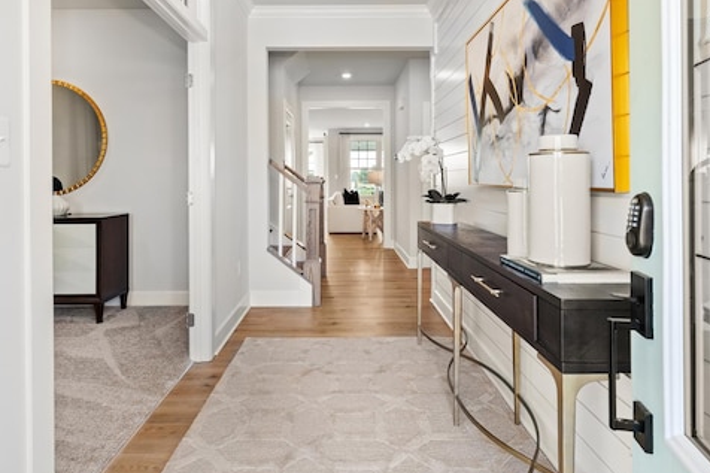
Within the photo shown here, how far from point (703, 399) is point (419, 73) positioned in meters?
5.95

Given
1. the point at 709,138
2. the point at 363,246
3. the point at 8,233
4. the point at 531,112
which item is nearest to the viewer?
the point at 709,138

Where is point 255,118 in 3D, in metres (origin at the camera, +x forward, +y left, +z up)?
(3.99, 0.90, 1.07)

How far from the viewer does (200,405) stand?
225 centimetres

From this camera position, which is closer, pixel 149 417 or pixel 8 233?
pixel 8 233

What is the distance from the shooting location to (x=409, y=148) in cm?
296

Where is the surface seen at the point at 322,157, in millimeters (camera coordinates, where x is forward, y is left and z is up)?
(13629, 995, 2447)

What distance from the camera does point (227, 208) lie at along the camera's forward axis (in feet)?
10.7

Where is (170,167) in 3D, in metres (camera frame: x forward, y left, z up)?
(4.04, 1.69, 0.63)

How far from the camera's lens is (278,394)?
2355mm

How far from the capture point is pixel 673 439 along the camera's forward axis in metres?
0.64

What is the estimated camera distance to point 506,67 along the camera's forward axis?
2.10 m

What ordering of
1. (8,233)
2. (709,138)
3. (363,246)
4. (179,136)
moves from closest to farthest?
(709,138), (8,233), (179,136), (363,246)

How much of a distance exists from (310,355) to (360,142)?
11.3 m

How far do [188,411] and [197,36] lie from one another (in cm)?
212

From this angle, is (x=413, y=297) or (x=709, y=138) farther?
(x=413, y=297)

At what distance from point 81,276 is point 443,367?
112 inches

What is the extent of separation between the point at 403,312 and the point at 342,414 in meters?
1.84

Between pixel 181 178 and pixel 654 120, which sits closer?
pixel 654 120

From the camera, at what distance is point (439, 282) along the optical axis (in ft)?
12.9

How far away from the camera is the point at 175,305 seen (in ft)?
13.5

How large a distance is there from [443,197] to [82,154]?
10.9 ft

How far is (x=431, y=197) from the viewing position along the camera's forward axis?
2848 millimetres
